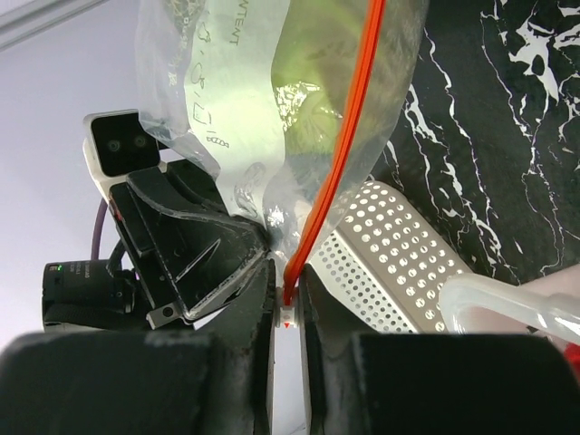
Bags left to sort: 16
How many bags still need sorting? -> 16 bags
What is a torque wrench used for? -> It tightens a nut or bolt to a specific amount of turning force.
Depth of the point at <308, 82> from the viewer in cm? Number only. -> 12.8
what depth is the point at <56, 181> at
In cm, please. Number only. -> 58.6
Answer this for the image: the point at <133, 200> closer to the camera than the point at <382, 234>? Write 1 for yes and 0 for no. -> 1
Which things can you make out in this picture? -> A clear zip bag with an orange-red seal, black gripper fingers, a perforated light-coloured container, a black device with a cable, and a dark marbled surface with white veins.
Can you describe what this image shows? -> A black two-fingered gripper is at the orange-red seal of a clear plastic bag, with a perforated container and a dark marbled surface behind it.
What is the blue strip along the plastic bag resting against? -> The strip is orange-red, not blue.
Determine the additional camera distance of the point at <449, 83> over the point at <267, 75>. In cm, please. Number only. -> 9.2
